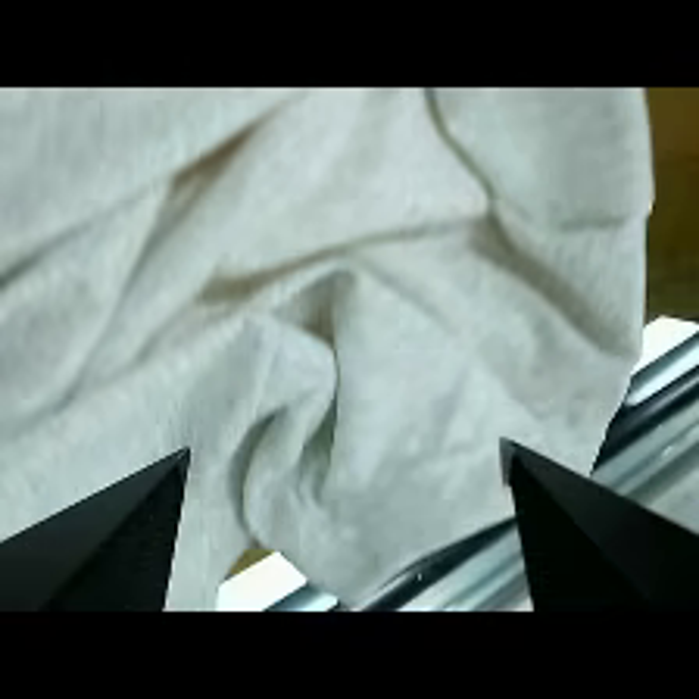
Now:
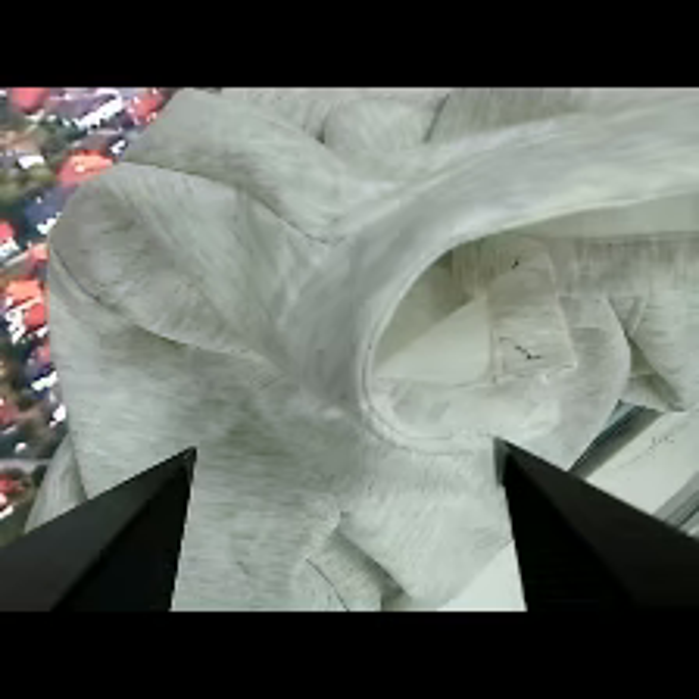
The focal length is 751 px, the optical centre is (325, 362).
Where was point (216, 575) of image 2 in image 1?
out of view
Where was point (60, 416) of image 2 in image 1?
out of view
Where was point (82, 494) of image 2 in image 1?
out of view
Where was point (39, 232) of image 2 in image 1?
out of view
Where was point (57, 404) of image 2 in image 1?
out of view
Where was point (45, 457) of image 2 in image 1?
out of view
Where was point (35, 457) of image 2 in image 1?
out of view
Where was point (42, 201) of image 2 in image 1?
out of view
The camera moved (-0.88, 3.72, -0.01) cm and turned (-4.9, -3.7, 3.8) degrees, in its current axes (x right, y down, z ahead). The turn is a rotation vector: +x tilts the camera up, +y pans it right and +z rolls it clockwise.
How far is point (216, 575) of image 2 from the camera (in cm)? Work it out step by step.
Match in image 1: out of view, so can't triangulate
Estimated depth ≈ 29.2 cm
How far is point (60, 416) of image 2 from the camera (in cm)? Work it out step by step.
Match in image 1: out of view, so can't triangulate
Estimated depth ≈ 30.4 cm
